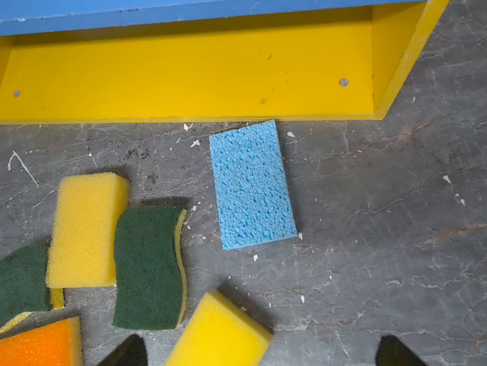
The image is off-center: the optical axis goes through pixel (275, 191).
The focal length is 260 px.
What is the camera-relative position of the light blue sponge, in m, with the axes x right, y down, z forward?

-0.006, 0.021, 0.268

